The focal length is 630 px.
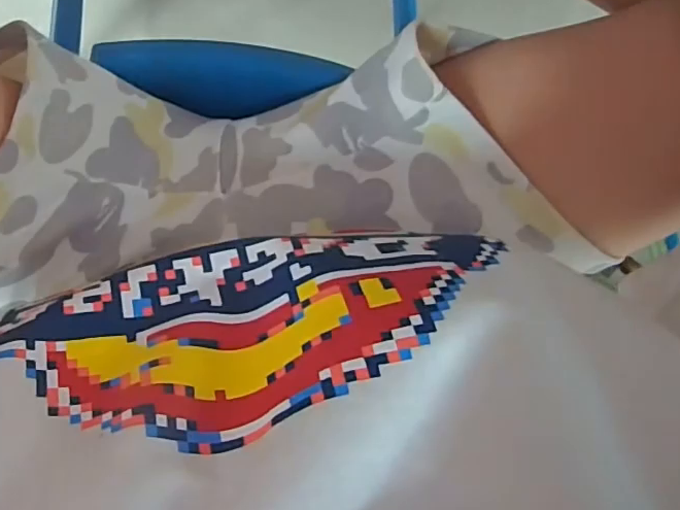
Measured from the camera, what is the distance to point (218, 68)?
1.435ft

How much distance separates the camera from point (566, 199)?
382 mm

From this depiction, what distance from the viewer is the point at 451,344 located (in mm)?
226

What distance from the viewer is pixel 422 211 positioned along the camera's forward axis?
391mm

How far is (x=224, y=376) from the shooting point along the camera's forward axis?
0.233 metres

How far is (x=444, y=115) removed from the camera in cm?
37.4

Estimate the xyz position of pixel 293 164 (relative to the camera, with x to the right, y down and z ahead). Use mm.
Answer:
(-29, -56, 389)

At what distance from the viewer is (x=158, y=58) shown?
42.5cm

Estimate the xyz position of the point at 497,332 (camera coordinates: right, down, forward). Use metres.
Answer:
(0.059, 0.029, 0.230)

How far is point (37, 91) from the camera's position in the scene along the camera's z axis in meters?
0.337

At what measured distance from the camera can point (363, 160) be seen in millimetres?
389
